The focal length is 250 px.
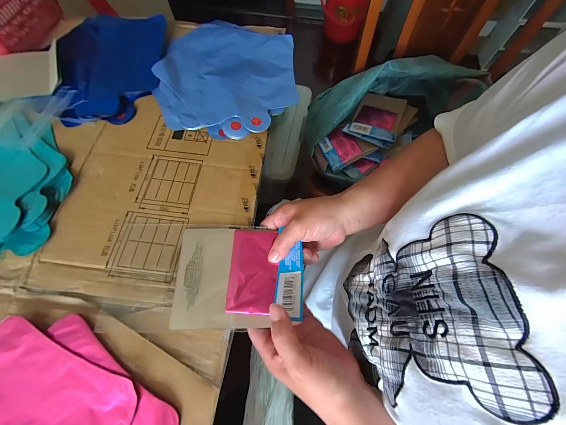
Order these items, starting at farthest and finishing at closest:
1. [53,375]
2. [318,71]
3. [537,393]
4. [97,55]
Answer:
[318,71], [97,55], [53,375], [537,393]

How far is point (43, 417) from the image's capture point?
0.753ft

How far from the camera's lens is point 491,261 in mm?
144

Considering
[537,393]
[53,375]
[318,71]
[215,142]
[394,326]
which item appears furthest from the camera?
[318,71]

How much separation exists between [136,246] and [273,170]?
558 millimetres

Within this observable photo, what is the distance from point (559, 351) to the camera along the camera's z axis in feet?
0.38

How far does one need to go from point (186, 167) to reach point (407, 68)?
580 mm

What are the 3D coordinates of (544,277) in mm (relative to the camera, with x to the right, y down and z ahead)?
(131, 32, 124)

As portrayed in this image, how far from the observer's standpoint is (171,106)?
39.4 centimetres

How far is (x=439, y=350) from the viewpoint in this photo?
156mm

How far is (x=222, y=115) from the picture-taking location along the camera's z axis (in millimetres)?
377

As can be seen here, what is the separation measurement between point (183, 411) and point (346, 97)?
27.18 inches

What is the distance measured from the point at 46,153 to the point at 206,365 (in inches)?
14.28

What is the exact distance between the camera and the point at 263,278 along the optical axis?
282 mm

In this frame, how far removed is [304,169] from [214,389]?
1.14 m

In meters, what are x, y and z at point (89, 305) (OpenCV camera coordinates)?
(-0.216, 0.104, 0.275)

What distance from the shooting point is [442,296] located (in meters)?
0.16

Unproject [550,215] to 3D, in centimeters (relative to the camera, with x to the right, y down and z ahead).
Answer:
(14.8, 0.2, 13.8)

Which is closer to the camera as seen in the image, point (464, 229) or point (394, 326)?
point (464, 229)

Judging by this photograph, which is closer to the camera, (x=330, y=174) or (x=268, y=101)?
(x=268, y=101)

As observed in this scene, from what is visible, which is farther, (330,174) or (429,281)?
(330,174)

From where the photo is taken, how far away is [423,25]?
683 mm

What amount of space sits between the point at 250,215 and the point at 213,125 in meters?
0.15
